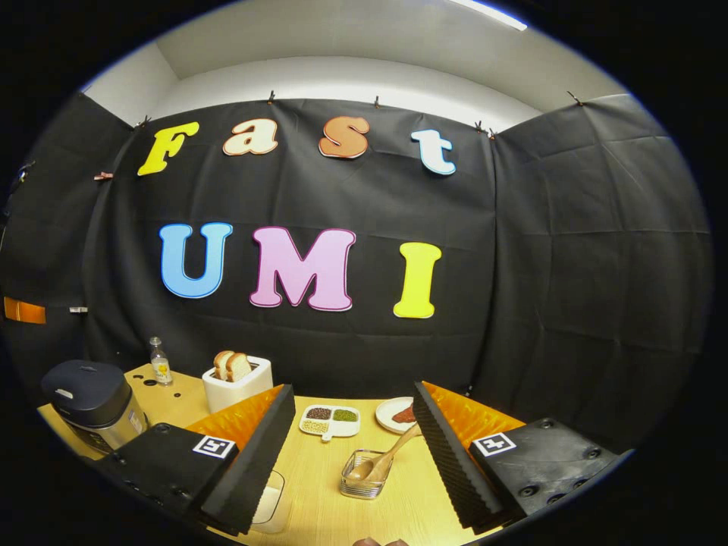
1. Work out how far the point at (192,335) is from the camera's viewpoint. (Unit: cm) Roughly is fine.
71 cm
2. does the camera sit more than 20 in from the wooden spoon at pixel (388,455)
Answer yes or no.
No
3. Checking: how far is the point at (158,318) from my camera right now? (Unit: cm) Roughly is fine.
65 cm
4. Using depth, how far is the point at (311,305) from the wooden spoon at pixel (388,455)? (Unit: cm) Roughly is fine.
60 cm
